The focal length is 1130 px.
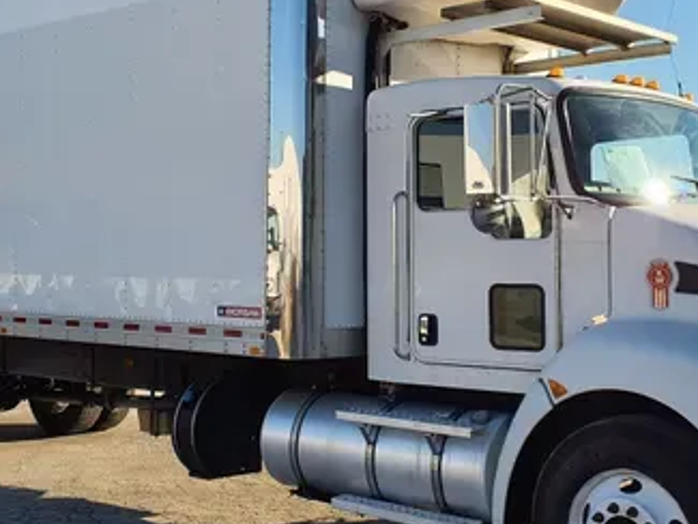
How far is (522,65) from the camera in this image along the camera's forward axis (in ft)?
23.2

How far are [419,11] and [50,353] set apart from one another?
395 centimetres

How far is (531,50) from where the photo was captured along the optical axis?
23.3 ft

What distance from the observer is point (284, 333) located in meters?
6.36

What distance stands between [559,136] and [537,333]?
3.26 feet

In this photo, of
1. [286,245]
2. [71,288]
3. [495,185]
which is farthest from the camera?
[71,288]

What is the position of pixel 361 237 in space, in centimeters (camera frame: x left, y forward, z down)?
(-8, 657, -15)

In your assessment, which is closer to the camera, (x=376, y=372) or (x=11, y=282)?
(x=376, y=372)

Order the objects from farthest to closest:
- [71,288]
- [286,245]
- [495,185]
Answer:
[71,288]
[286,245]
[495,185]

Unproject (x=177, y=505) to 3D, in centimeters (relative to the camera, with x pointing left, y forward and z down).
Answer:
(122, 805, 172)

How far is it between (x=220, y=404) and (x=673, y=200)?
3.14 metres

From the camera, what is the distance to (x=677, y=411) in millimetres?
4781

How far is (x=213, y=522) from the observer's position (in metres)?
7.54

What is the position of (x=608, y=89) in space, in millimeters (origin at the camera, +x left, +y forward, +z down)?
(-1348, 5823, -898)

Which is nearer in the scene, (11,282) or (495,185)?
(495,185)

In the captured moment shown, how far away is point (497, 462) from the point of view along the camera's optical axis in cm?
564

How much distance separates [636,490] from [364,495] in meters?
1.84

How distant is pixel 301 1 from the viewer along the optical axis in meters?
6.35

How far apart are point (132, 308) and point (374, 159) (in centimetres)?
198

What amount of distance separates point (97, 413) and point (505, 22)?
7.22 meters

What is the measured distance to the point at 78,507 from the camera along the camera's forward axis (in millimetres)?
7987

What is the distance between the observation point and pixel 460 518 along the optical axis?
5800mm

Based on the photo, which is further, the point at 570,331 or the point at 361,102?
the point at 361,102
